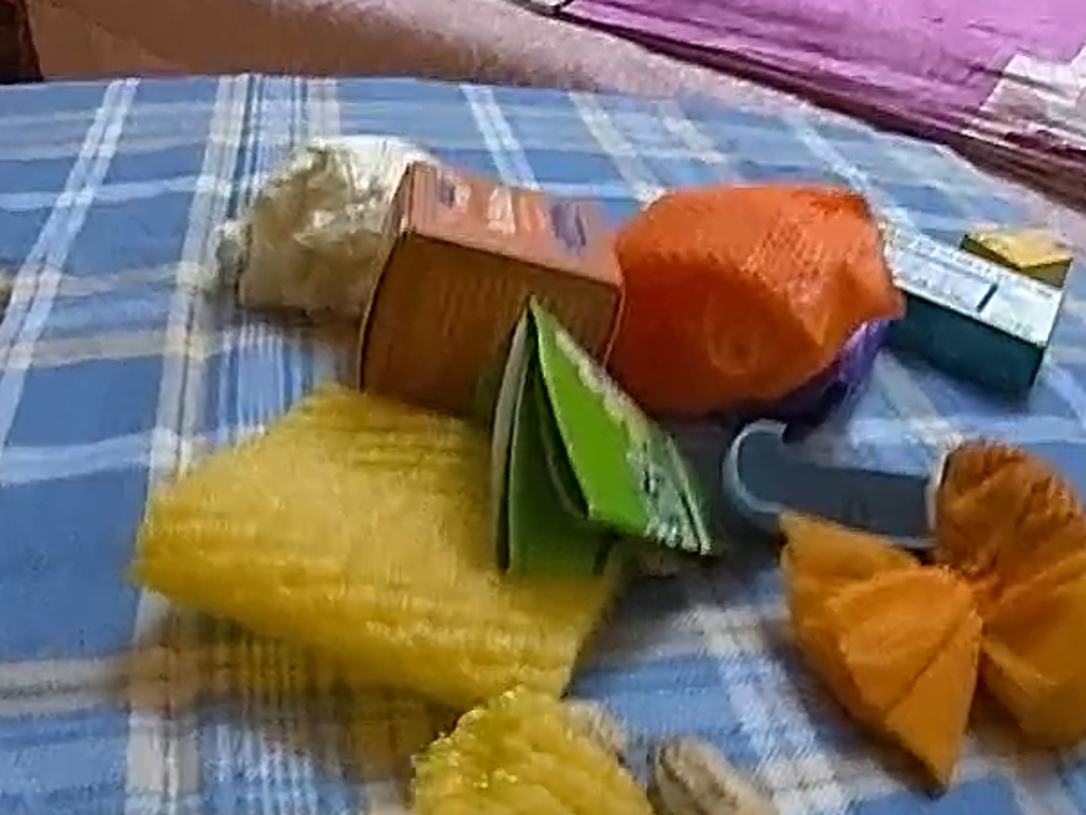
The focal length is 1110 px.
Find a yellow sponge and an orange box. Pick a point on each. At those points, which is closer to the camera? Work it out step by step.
Yellow sponge: at (335, 533), depth: about 18.0 cm
Orange box: at (474, 248), depth: about 21.8 cm
Depths: 18.0 < 21.8
Closer to the camera: yellow sponge
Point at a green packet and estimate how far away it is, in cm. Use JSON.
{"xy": [584, 477], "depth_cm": 17.8}
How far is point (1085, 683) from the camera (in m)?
0.19
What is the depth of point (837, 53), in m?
0.87
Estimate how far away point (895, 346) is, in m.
0.32
